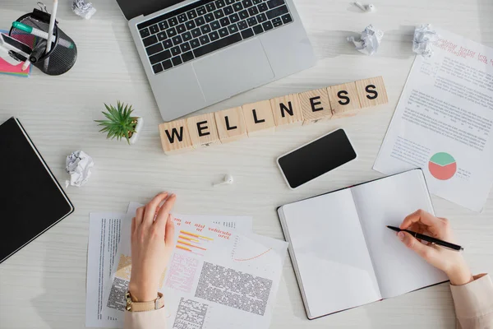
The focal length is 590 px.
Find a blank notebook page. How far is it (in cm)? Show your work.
Position in the image: (330, 253)
Endpoints: (314, 197), (345, 308)
Apparent span = sqrt((345 - 314)**2 + (308 - 197)**2) = 115 px
Real span ~ 20.3 cm
Distance = focal length * real span / apparent span = 590 * 20.3 / 115 = 104.1 cm
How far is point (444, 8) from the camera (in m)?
1.094
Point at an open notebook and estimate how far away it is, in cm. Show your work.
Position in the image: (357, 243)
Endpoints: (297, 280), (430, 201)
Apparent span = sqrt((430 - 297)**2 + (280 - 201)**2) = 155 px
Real span ~ 27.5 cm
Distance = focal length * real span / apparent span = 590 * 27.5 / 155 = 104.7 cm
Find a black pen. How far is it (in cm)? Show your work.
Position in the image: (429, 238)
Endpoints: (387, 225), (463, 249)
Apparent span = sqrt((463 - 387)**2 + (249 - 225)**2) = 80 px
Real span ~ 13.7 cm
Distance = focal length * real span / apparent span = 590 * 13.7 / 80 = 101.0 cm
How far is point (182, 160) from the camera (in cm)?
106.0
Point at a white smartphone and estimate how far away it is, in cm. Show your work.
Position in the image: (316, 158)
Endpoints: (283, 174), (350, 141)
Apparent span = sqrt((350 - 283)**2 + (174 - 141)**2) = 75 px
Real span ~ 13.5 cm
Distance = focal length * real span / apparent span = 590 * 13.5 / 75 = 106.2 cm
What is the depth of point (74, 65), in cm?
106.3
